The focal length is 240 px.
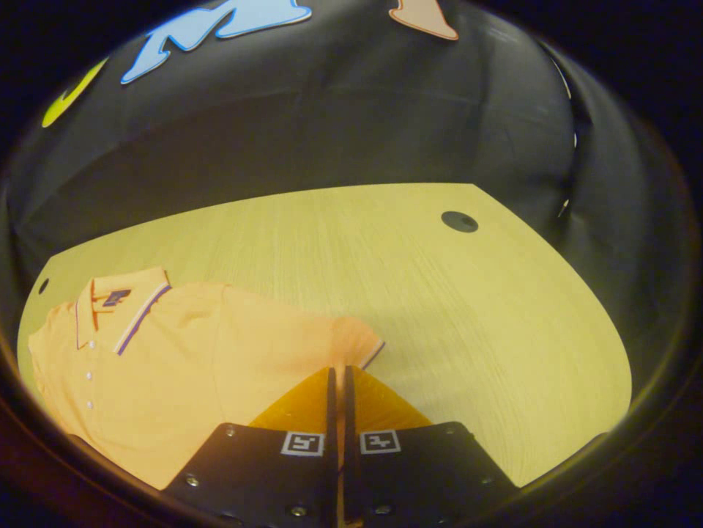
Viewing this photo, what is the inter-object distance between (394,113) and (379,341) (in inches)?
13.95

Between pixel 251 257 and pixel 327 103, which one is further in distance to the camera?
pixel 327 103

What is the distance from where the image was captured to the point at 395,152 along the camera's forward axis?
33.8 cm

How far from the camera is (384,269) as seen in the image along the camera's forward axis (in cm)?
21.6

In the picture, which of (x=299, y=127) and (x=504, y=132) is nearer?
(x=299, y=127)

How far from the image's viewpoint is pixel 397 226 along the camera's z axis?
0.883 feet

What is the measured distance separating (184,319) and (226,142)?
27.8cm

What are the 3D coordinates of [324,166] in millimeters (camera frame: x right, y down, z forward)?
(-41, -172, 335)

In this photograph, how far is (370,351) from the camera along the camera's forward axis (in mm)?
152

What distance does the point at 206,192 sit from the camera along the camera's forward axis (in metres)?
0.31

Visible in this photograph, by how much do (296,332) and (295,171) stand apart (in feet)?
0.91

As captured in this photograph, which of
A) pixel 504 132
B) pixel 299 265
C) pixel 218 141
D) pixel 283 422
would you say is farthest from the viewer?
pixel 504 132

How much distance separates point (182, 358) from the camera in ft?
0.47

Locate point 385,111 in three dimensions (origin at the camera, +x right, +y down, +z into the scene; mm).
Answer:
(56, -263, 285)

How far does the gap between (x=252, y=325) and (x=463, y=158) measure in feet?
1.46

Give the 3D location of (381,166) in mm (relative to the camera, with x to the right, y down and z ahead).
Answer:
(50, -180, 353)

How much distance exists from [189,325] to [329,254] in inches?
6.27

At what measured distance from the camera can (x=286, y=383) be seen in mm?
137

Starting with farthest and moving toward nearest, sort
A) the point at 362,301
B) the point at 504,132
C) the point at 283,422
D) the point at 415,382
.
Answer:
the point at 504,132, the point at 362,301, the point at 415,382, the point at 283,422

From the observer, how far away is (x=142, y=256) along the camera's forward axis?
0.776 feet

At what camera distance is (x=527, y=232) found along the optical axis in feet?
0.87

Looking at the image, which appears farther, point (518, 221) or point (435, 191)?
point (435, 191)

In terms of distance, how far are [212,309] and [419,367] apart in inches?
7.23
